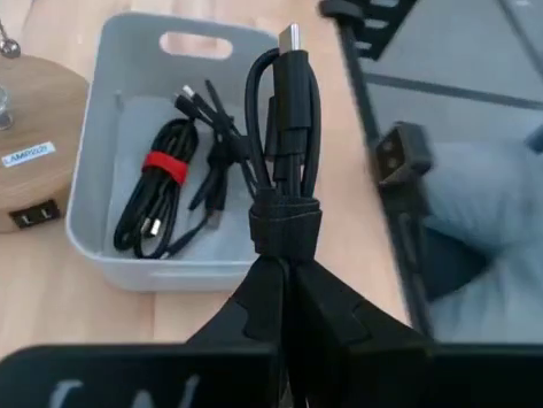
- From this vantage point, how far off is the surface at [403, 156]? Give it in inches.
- Approximately 13 inches
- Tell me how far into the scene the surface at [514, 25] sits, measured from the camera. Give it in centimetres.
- Approximately 223 centimetres
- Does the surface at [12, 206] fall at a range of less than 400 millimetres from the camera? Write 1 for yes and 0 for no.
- 1
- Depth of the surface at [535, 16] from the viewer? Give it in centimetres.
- Approximately 236 centimetres
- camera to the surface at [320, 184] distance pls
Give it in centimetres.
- Approximately 35 centimetres
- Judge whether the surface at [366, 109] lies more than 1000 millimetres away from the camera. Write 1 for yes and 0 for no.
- 0
